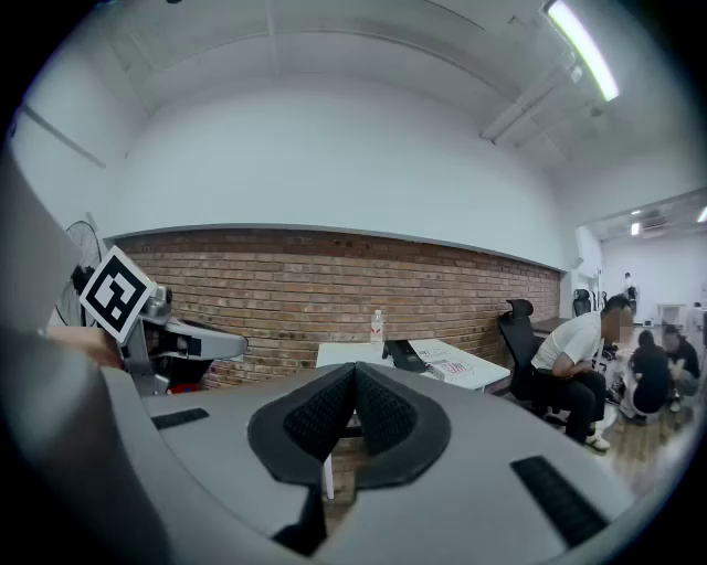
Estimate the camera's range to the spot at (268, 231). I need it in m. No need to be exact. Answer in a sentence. The spot at (268, 231) sits 0.98 m from the camera.
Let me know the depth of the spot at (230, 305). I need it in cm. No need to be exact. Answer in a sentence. Relative to the camera, the spot at (230, 305) sits at a depth of 92 cm.
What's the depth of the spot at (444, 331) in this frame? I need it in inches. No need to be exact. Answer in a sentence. Relative to the camera, the spot at (444, 331) sits at a depth of 44 in.
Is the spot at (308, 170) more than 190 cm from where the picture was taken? No
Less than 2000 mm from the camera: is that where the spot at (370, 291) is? Yes
